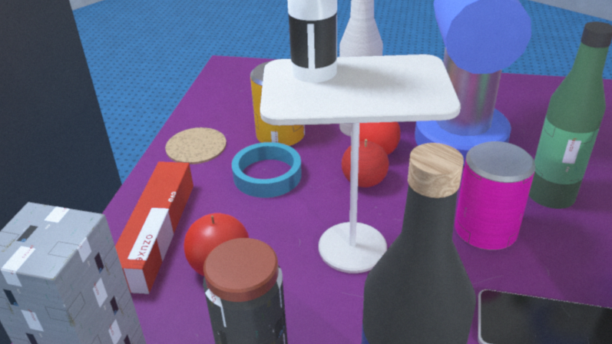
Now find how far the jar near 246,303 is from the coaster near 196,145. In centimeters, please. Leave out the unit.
44.0
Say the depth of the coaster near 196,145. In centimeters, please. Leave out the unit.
87.4
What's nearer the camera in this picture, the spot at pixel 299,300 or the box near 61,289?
box near 61,289
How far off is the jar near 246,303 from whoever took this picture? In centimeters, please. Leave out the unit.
47.6
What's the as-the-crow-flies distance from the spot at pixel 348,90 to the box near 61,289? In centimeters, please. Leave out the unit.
30.0
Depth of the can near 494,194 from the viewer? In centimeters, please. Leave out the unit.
63.7
